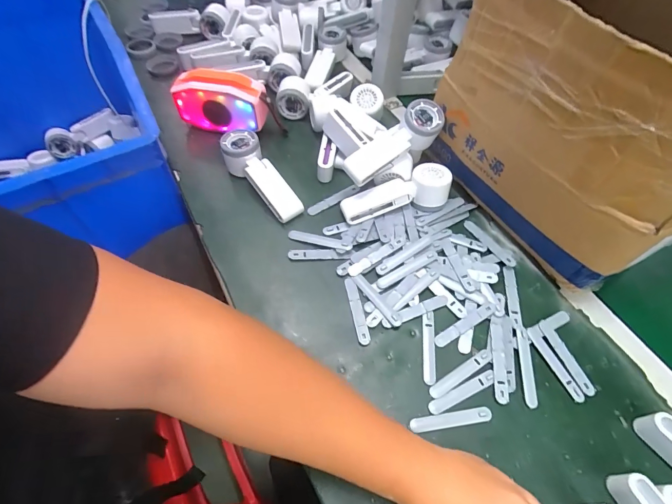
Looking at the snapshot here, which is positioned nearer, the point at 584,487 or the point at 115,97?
the point at 584,487

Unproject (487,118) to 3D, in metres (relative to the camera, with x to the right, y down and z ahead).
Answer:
(0.195, -0.172, 0.463)

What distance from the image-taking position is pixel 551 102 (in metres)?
0.373

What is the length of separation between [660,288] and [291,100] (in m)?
1.211

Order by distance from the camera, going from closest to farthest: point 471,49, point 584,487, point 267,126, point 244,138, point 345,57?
point 584,487
point 471,49
point 244,138
point 267,126
point 345,57

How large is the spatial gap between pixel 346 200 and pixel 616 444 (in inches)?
17.40

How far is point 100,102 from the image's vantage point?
79.8cm

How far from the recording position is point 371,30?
0.737 metres

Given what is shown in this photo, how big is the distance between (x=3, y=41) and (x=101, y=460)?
881mm

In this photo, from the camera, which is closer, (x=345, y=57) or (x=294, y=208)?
(x=294, y=208)

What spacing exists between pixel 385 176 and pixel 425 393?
0.307 meters

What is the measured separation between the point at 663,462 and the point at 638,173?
1.044 ft

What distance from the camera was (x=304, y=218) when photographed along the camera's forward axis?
1.796 ft

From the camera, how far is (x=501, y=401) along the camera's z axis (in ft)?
1.377

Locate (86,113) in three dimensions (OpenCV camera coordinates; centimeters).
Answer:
(-57.5, -31.9, 82.7)

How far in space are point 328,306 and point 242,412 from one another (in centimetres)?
23.0

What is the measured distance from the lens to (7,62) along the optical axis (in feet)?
2.566

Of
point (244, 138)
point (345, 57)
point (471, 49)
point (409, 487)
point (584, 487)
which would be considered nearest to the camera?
point (409, 487)

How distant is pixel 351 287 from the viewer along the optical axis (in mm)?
486

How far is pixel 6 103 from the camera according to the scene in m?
0.840

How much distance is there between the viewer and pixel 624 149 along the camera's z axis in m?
0.342

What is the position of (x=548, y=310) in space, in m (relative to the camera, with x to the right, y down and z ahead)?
(0.285, 0.079, 0.483)

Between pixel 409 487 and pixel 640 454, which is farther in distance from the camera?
pixel 640 454
